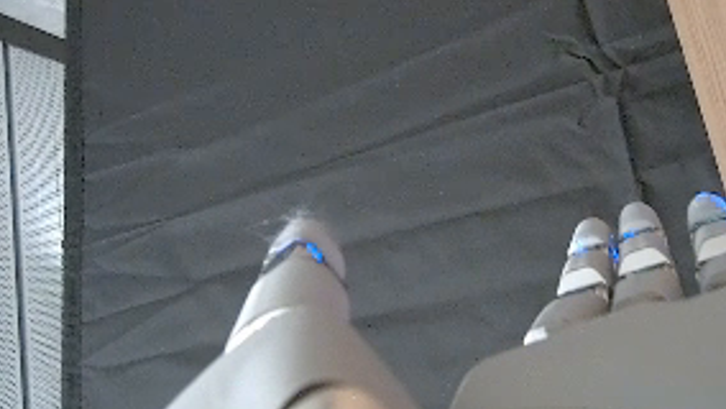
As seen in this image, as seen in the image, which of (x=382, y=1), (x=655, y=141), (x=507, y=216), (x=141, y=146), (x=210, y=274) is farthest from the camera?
(x=141, y=146)

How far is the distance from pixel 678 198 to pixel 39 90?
1.918 m

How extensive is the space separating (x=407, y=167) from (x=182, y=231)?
32.7 centimetres

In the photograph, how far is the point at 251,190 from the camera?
78.7 centimetres

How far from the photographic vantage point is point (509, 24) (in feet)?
2.074

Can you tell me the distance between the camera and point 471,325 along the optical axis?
2.075ft

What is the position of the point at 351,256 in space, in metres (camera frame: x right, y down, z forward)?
(-0.007, 0.057, 0.712)

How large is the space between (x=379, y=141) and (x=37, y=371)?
4.634 ft

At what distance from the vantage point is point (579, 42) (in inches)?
23.14

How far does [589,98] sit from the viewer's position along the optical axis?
57.9 centimetres

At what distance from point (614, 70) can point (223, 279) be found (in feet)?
1.769

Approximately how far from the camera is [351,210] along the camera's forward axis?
2.353 ft

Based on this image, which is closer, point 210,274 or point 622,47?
point 622,47

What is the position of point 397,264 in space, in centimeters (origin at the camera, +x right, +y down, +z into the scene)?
(4.6, 6.4, 68.3)

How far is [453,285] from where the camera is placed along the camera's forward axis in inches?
25.49

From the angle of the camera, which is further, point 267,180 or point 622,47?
point 267,180

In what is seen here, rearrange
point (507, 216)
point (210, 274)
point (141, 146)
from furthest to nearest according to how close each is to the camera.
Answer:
point (141, 146) > point (210, 274) > point (507, 216)

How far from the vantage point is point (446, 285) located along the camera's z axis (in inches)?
25.66

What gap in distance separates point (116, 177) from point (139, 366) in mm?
246

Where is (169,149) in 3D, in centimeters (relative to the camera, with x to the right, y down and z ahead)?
(-25.5, -7.4, 85.9)

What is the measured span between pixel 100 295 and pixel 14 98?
1.250 meters

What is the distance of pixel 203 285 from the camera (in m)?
0.801

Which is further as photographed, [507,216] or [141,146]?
[141,146]
